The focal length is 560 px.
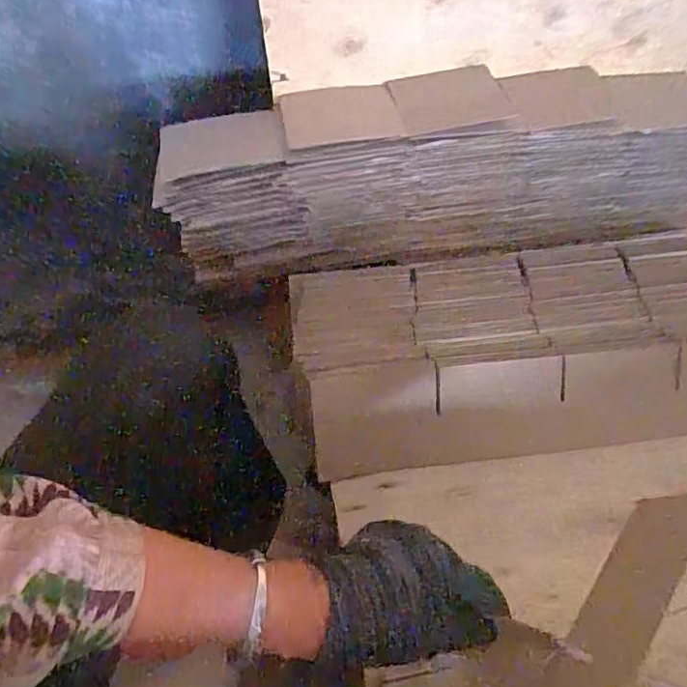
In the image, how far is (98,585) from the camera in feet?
1.018

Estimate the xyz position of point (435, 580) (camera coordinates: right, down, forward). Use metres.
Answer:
(0.062, 0.158, 0.383)

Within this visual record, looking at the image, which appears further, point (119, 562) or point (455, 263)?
point (455, 263)

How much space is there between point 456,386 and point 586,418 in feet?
0.486

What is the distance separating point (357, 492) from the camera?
22.99 inches

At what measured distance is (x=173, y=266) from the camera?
2.142ft

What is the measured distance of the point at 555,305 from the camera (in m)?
0.606

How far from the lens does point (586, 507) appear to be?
1.847 ft

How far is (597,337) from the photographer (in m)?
0.579

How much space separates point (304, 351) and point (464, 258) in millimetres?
232

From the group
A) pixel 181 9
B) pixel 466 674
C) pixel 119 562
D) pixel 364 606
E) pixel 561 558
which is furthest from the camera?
pixel 181 9

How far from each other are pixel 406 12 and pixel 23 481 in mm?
513

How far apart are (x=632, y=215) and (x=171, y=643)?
65.4 centimetres

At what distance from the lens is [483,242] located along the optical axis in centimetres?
68.2

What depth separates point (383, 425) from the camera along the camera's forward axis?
581 millimetres

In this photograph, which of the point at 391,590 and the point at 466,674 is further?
the point at 466,674

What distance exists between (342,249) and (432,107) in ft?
0.632

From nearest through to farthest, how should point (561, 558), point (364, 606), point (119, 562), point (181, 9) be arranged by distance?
point (119, 562)
point (364, 606)
point (561, 558)
point (181, 9)

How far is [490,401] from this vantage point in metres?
0.577

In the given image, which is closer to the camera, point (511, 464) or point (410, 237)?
point (511, 464)

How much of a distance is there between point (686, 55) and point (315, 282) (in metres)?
0.487

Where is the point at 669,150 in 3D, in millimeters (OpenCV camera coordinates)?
(357, -212, 598)

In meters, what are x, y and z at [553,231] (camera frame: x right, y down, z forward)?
(0.257, -0.138, 0.677)
